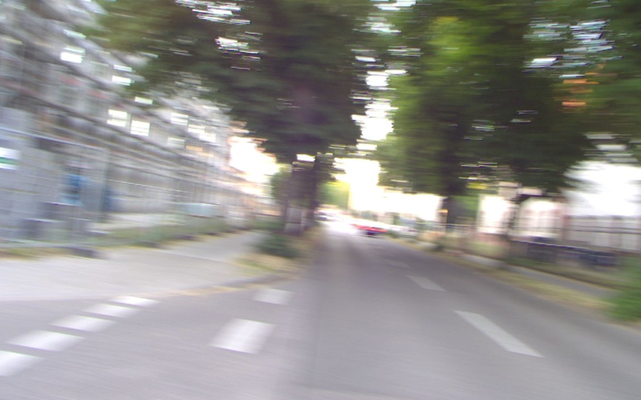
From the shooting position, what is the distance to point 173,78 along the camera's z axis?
1698 cm

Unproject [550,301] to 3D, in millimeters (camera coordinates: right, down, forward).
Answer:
(6150, 2629, 14309)

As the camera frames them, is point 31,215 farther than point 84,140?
No

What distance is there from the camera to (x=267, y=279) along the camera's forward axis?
11.3 m

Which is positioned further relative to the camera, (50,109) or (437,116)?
(437,116)

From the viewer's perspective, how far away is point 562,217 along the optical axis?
45.7 metres

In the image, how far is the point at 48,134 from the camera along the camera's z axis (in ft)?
84.1

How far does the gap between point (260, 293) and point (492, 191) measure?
29549 millimetres

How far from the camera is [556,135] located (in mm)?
19540

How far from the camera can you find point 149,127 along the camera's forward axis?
39.4m

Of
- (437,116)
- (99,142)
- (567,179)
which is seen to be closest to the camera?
(567,179)

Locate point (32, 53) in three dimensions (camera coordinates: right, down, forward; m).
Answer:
(-12.26, -6.01, 22.55)

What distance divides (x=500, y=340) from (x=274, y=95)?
9137 millimetres

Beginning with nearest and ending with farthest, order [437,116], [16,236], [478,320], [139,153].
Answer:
[478,320]
[16,236]
[437,116]
[139,153]

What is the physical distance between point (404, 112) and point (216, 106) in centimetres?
1655

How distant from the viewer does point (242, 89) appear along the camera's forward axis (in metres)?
14.5

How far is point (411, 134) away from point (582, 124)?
1052 cm

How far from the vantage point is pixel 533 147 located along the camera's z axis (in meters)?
22.3

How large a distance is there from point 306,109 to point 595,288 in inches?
517

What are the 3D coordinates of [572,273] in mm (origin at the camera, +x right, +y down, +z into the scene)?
(11102, 3139, 23567)

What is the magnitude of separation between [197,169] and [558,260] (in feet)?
124

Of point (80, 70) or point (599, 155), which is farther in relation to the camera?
point (80, 70)

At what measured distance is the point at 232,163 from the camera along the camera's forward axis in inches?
2806
